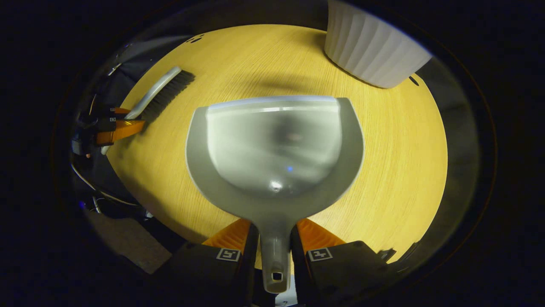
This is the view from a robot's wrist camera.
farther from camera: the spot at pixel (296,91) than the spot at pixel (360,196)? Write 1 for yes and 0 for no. 1
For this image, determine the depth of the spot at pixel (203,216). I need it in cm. The depth is 16.2 cm.
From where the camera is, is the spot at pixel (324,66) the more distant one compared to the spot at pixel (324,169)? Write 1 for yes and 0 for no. 1
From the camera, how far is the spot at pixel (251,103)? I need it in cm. It's 15.3 cm away.
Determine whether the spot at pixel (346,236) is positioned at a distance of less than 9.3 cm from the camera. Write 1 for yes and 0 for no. 0
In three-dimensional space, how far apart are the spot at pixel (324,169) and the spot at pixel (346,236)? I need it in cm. It's about 12.3 cm.
